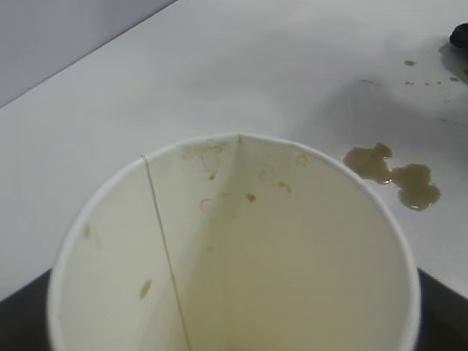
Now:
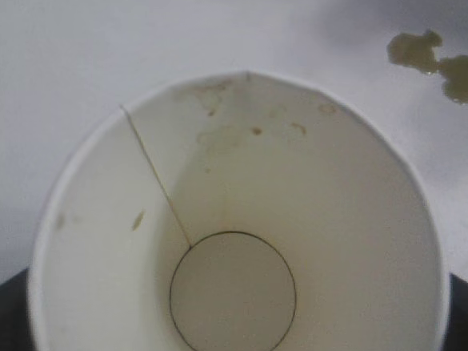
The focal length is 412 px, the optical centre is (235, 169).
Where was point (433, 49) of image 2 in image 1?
[384, 160]
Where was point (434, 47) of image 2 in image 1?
[385, 159]
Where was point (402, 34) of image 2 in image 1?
[355, 148]
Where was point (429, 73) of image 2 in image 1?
[384, 182]
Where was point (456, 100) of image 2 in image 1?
[413, 207]
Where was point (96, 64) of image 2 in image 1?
[72, 196]
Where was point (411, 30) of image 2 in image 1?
[363, 145]
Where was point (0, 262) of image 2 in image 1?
out of view
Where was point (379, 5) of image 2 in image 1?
[332, 124]
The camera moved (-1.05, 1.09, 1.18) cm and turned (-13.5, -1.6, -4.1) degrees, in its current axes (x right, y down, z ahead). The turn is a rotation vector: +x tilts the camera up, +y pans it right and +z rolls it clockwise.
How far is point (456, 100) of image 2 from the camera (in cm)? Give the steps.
Same point in image 1: (413, 207)
Lens distortion: small
With the camera's turn undone = (413, 207) rotated by (13.5, 1.6, 4.1) degrees = (428, 123)
Disparity in x = 428 − 456 = -28 px
Pixels from centre = 428 − 235 = 193 px
Depth = (focal length × move right − pixels from centre × move ahead) ÷ disparity = (412 × (-1.05) − 193 × 1.18) ÷ (-28) = (-432.6 − 227.74) ÷ (-28) = -660.34 ÷ (-28) = 23.6 cm
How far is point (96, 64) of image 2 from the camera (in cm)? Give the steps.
Same point in image 1: (72, 196)
Lens distortion: small
With the camera's turn undone = (72, 196) rotated by (13.5, 1.6, 4.1) degrees = (85, 87)
Disparity in y = 87 − 64 = 23 px
Pixels from centre = 87 − 169 = -82 px
Depth = (focal length × move down − pixels from centre × move ahead) ÷ disparity = (412 × 1.09 − (-82) × 1.18) ÷ 23 = (449.08 − (-96.76)) ÷ 23 = 545.84 ÷ 23 = 23.7 cm
